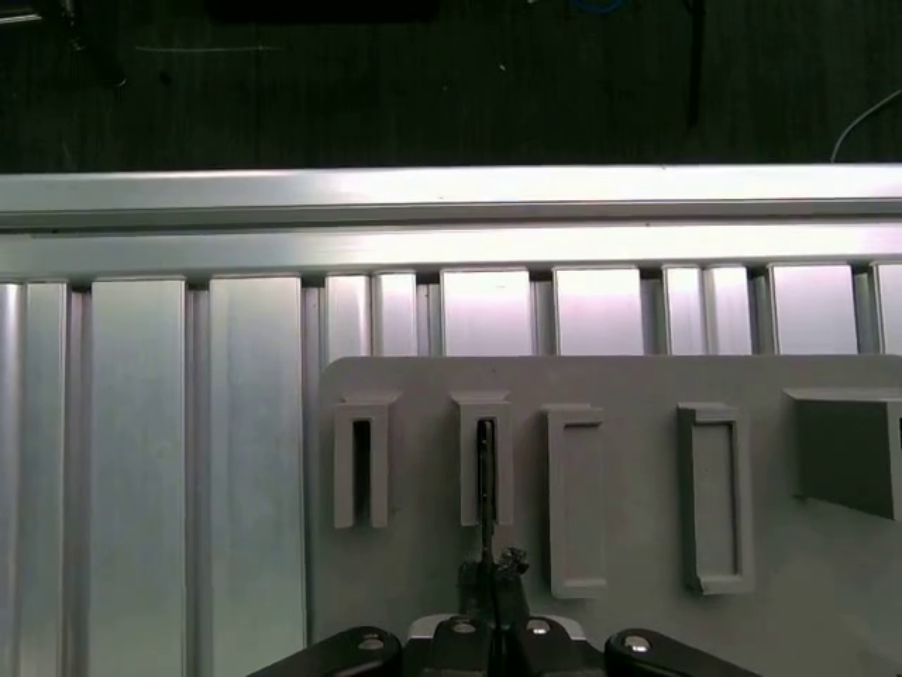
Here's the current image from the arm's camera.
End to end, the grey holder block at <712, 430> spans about 6 cm.
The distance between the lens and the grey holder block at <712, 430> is 18 cm.
